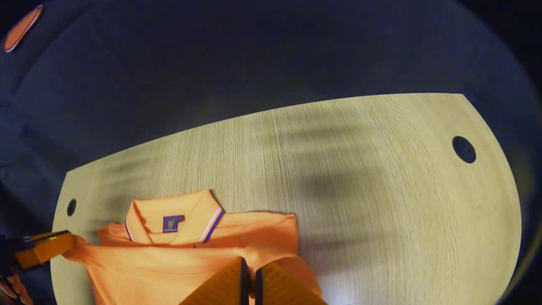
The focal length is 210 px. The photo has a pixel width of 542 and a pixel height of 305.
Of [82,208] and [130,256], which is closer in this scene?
[130,256]

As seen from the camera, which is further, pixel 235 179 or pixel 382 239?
pixel 235 179

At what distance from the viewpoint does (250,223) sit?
0.218 metres

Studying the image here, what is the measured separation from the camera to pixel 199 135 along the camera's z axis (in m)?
0.330

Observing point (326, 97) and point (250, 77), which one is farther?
point (326, 97)

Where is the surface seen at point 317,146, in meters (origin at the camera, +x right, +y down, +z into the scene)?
(0.064, -0.010, 0.272)

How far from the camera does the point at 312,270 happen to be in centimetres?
17.7

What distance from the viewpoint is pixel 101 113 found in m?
0.248

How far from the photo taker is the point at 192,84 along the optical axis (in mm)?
247

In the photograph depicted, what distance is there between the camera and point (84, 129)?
0.873ft

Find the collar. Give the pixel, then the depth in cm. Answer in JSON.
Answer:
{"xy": [170, 223], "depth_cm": 23.1}

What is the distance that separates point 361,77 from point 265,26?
6.38 inches

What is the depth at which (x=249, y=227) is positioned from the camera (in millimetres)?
218

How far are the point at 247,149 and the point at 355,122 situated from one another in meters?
0.169

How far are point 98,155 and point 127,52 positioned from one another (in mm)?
335

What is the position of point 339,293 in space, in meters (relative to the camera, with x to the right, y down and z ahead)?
(0.079, 0.161, 0.155)

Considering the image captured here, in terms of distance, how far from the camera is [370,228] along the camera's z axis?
0.193 m

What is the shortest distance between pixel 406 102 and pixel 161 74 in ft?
1.267
